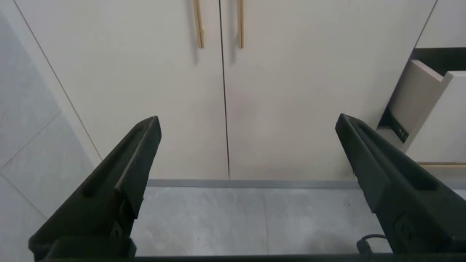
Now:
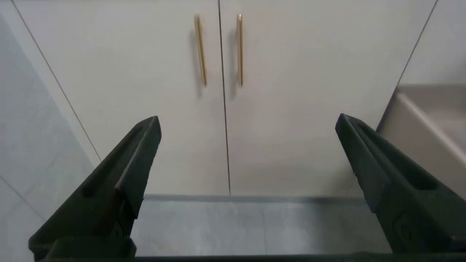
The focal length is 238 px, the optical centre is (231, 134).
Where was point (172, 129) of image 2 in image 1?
[167, 103]
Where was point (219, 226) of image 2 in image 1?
[218, 213]
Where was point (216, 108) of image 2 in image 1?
[214, 77]
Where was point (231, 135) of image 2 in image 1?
[230, 109]
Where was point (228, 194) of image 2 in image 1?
[228, 178]
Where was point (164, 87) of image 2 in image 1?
[157, 52]
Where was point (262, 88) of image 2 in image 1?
[264, 52]
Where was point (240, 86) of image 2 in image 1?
[241, 49]
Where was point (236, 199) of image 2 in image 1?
[236, 185]
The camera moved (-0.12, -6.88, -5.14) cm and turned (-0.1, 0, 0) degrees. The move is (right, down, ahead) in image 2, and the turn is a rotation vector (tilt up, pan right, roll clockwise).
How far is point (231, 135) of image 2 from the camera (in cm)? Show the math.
Same point in image 1: (230, 109)
Lens distortion: small
With the camera's turn undone = (230, 109) rotated by (0.1, 0, 0) degrees = (230, 109)
Parallax in y = 109 - 135 = -26 px
Pixels from centre = 109 - 134 = -25 px
Depth = (focal length * move down - pixels from centre * move ahead) / parallax = (238 * (-6.88) - (-25) * (-5.14)) / (-26) = (-1637.44 - 128.5) / (-26) = -1765.94 / (-26) = 67.9 cm
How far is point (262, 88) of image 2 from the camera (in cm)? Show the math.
Same point in image 1: (264, 52)
Lens distortion: small
With the camera's turn undone = (264, 52) rotated by (0.1, 0, 0) degrees = (264, 52)
Parallax in y = 52 - 88 = -36 px
Pixels from centre = 52 - 134 = -82 px
Depth = (focal length * move down - pixels from centre * move ahead) / parallax = (238 * (-6.88) - (-82) * (-5.14)) / (-36) = (-1637.44 - 421.48) / (-36) = -2058.92 / (-36) = 57.2 cm
